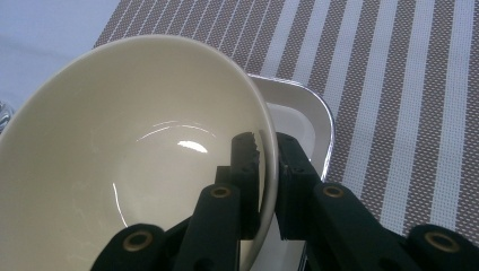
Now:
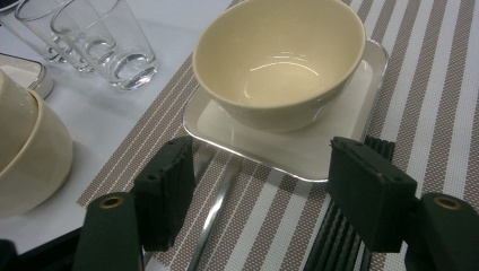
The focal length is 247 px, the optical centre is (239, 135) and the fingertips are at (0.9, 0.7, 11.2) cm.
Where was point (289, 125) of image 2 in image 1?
out of view
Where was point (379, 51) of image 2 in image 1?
[313, 98]
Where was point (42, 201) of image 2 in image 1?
out of view
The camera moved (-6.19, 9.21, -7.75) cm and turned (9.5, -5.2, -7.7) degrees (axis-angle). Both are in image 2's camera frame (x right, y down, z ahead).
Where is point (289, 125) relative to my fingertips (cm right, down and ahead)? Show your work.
Match in image 1: out of view, so can't triangulate
Depth ≈ 17.5 cm
Right of the camera = (x - centre x) · depth / focal length = (289 - 239) · 17.5 / 247 = 3.5 cm
Down from the camera = (y - centre y) · depth / focal length = (125 - 135) · 17.5 / 247 = -0.7 cm
From the fingertips = (right, down, depth) - fingertips = (3.5, -0.7, 17.5) - (0.9, 0.7, 11.2) = (2.6, -1.4, 6.3) cm
Between the fingers? no
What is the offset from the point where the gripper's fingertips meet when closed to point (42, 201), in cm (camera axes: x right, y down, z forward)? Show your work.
Match in image 1: out of view, so can't triangulate
Depth ≈ 22.0 cm
Right of the camera ≈ -17.8 cm
Down from the camera ≈ 6.0 cm
From the fingertips = (right, down, depth) - fingertips = (-17.8, 6.0, 22.0) - (0.9, 0.7, 11.2) = (-18.7, 5.3, 10.8) cm
Between the fingers? no
